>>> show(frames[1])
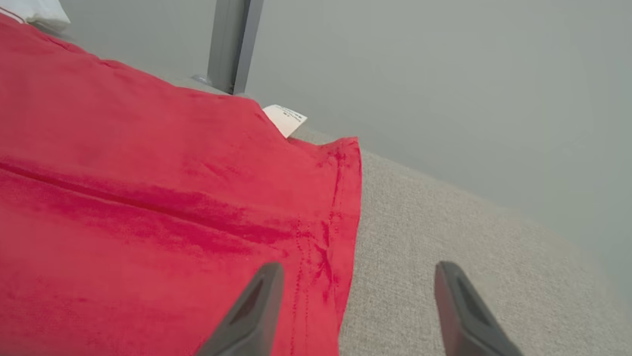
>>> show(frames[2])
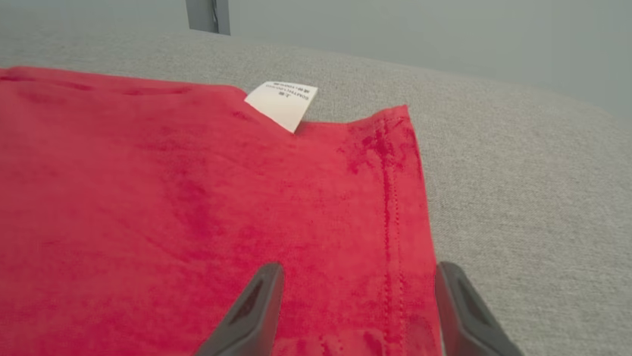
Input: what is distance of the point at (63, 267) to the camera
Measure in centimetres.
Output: about 11.8 cm
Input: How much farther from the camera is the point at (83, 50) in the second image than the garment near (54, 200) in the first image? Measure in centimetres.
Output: 8.6 cm
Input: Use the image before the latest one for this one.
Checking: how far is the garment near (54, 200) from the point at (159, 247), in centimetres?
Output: about 4.6 cm
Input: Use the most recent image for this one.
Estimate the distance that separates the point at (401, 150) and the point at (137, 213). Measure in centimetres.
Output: about 11.2 cm
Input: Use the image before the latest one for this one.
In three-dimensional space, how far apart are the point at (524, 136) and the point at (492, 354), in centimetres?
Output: about 61.3 cm
